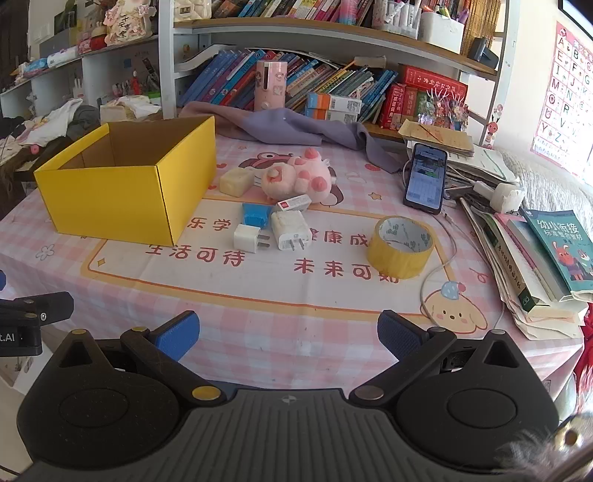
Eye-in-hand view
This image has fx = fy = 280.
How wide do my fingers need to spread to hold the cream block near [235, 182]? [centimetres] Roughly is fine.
6 cm

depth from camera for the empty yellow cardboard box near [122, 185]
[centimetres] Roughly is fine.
Its depth is about 28 cm.

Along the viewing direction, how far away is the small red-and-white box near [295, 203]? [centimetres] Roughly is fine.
It's roughly 39 cm from the lens.

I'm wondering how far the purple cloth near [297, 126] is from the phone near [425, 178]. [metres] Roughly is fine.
Roughly 0.33 m.

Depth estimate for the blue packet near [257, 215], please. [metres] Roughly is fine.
Around 0.38 m.

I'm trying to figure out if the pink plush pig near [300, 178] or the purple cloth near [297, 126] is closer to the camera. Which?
I'd say the pink plush pig.

